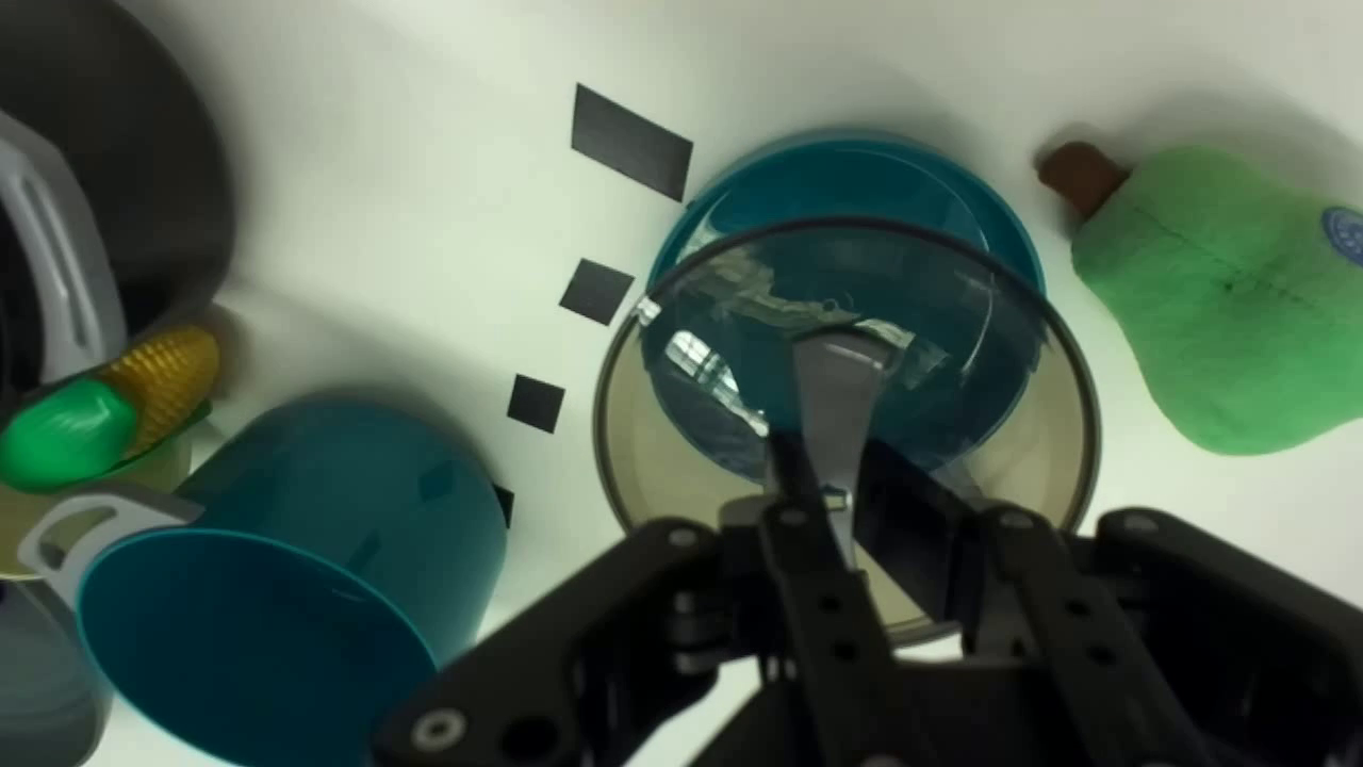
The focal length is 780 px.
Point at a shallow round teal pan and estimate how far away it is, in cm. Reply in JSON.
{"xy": [877, 182], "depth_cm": 21.2}
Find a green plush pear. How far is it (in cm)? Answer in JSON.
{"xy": [1225, 308], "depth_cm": 18.7}
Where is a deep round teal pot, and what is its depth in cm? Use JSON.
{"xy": [399, 489], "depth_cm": 25.4}
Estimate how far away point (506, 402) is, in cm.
28.1
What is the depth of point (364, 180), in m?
0.242
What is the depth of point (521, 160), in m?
0.234
